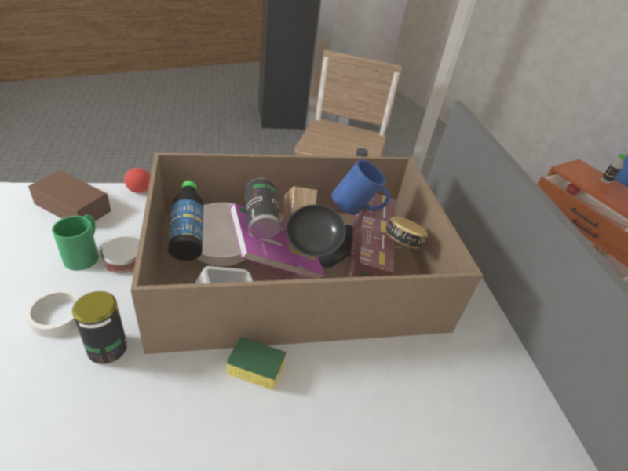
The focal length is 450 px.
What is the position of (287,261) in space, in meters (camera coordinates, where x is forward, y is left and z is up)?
(0.914, 0.054, -0.054)

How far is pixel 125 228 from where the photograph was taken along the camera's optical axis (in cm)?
103.7

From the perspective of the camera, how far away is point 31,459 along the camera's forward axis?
649mm

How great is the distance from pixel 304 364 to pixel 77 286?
47.9cm

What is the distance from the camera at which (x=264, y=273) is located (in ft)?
3.210

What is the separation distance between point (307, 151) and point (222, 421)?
1753 mm

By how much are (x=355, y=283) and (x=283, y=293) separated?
0.404 ft

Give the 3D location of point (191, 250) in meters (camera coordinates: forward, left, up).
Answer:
(0.866, 0.237, -0.028)

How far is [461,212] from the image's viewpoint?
3.764ft

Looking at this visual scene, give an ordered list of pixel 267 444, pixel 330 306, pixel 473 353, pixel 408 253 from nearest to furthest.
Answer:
pixel 267 444 < pixel 330 306 < pixel 473 353 < pixel 408 253

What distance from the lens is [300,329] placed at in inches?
32.56

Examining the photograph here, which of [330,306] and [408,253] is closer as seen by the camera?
[330,306]

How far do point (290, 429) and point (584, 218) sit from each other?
1979mm

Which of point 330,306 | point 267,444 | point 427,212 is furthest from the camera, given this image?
point 427,212

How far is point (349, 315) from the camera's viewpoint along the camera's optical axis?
2.702ft

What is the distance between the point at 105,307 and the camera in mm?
717

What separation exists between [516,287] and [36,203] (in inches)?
43.16

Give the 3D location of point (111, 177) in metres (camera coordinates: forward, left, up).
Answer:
(2.703, 1.223, 0.348)

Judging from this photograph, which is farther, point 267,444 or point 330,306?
point 330,306

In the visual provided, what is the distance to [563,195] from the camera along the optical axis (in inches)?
88.21

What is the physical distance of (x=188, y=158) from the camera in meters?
0.995

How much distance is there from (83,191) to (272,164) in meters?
0.439

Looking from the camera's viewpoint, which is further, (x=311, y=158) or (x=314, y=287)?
(x=311, y=158)
